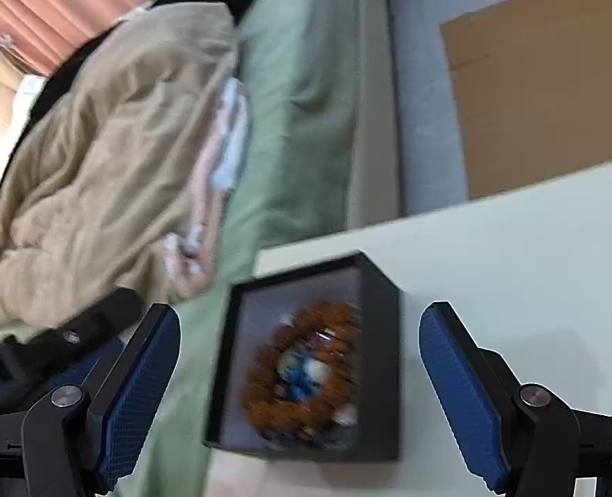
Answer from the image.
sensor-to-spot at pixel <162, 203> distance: 48.4 cm
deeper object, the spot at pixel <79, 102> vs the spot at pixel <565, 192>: the spot at pixel <79, 102>
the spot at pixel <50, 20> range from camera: 162.4 cm
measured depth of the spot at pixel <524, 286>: 23.0 cm
